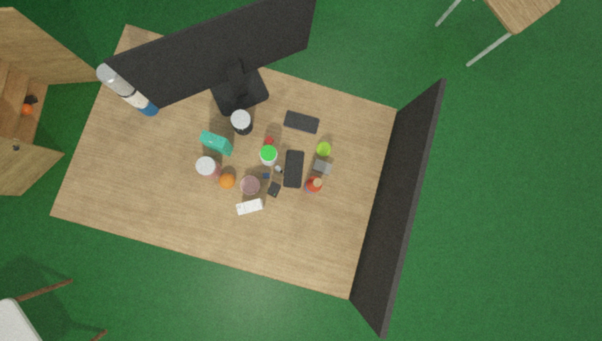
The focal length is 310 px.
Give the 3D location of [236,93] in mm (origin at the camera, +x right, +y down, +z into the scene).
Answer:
(-261, -313, 1259)

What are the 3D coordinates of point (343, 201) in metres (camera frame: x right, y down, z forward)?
(0.178, 0.130, 1.307)

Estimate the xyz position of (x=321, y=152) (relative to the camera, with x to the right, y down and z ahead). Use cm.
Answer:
(8.3, -7.5, 127.4)

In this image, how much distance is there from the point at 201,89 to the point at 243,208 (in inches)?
18.42

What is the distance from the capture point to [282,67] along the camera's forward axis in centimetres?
218.8

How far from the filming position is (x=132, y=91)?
106.0 centimetres

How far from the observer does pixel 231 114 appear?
4.269 feet

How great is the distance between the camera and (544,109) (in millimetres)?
2319

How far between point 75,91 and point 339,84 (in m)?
1.778

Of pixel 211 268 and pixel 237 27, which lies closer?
pixel 237 27

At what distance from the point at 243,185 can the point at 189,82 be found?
447 millimetres

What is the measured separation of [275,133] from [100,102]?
72.5 cm

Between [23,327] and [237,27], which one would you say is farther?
[23,327]

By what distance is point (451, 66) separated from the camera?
229.7cm

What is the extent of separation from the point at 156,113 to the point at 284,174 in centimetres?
58.3

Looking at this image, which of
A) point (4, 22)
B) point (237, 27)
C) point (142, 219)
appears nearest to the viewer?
point (237, 27)

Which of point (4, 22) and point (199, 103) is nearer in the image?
point (199, 103)

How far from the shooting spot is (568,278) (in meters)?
2.180

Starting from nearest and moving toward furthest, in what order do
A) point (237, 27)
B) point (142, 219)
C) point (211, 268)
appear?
point (237, 27) → point (142, 219) → point (211, 268)

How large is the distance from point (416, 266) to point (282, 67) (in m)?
1.654

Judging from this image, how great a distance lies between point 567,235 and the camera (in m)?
2.217

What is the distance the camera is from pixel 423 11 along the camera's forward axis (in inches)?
91.83

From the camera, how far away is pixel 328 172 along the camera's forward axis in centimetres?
127.6
